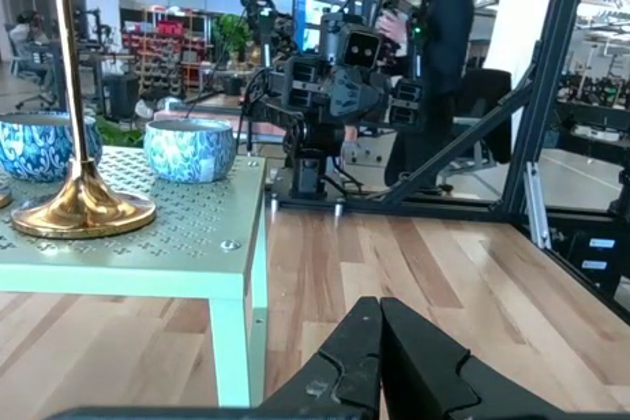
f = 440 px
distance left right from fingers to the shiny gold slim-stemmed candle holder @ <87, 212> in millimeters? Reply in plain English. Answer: Estimate: 127 millimetres to the left.
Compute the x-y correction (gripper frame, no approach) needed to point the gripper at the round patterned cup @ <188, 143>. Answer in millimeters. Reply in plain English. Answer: Move the gripper 108 millimetres to the left and 22 millimetres up.
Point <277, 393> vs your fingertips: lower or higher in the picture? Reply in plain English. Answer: In the picture, point <277, 393> appears lower than the fingertips.
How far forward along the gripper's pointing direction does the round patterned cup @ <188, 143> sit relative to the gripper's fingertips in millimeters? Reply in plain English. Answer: About 195 millimetres along the axis.
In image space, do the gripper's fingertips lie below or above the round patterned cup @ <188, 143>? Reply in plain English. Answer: In the camera image, the gripper's fingertips are below the round patterned cup @ <188, 143>.
